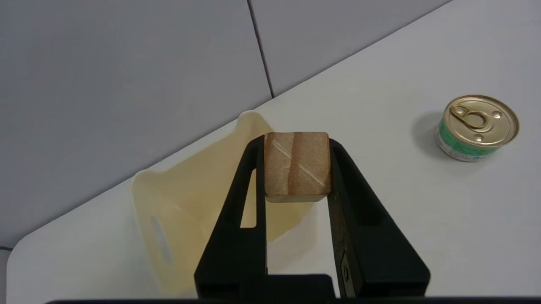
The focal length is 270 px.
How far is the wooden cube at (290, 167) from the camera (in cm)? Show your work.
Actual size ≈ 2.7 cm
Endpoints: (263, 167), (330, 167)
Size in pixels = 330 - 263 = 67 px
Depth = focal length · actual size / size in pixels = 270 · 2.7 / 67 = 10.9 cm
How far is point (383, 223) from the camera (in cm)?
8.1
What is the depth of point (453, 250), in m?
0.257
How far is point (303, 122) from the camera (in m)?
0.365
